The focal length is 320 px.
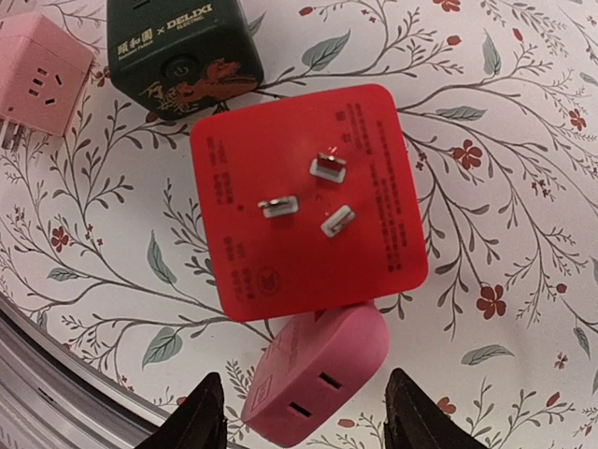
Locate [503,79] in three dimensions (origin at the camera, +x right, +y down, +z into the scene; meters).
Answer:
(0.111, -0.078, 0.139)

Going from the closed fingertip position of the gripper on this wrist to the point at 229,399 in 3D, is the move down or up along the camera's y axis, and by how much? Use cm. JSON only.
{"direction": "down", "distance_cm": 3.8}

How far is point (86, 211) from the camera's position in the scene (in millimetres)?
155

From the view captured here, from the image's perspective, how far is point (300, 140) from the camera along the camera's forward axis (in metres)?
0.084

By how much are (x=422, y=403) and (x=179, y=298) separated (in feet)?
0.400

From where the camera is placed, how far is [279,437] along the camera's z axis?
0.261 ft

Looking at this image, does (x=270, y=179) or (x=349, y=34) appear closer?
(x=270, y=179)

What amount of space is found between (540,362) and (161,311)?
209mm

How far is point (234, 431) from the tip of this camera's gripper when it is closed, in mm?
86

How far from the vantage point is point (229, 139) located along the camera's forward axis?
8.5 cm

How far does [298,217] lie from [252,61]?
0.265 feet

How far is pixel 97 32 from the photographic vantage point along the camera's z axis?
16.1 centimetres

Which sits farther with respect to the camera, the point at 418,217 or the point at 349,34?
the point at 349,34

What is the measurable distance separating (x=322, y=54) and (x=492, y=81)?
3.68 inches

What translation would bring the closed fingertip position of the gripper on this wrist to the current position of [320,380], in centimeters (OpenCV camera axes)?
(0.4, -1.1, -1.6)

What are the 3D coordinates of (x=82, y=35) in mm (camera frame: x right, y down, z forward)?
(-155, -134, 163)

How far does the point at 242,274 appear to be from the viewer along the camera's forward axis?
0.085 meters

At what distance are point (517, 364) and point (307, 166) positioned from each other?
0.506ft

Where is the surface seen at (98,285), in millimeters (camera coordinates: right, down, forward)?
(-114, 35, 153)

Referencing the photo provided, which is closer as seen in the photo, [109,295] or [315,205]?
[315,205]

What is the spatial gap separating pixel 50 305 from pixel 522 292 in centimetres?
27.6

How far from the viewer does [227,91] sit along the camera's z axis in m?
0.139

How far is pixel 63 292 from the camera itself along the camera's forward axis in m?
0.155

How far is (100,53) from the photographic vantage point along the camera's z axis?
0.160 m

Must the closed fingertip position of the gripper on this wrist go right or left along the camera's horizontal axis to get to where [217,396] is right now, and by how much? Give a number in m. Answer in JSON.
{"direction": "left", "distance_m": 0.027}
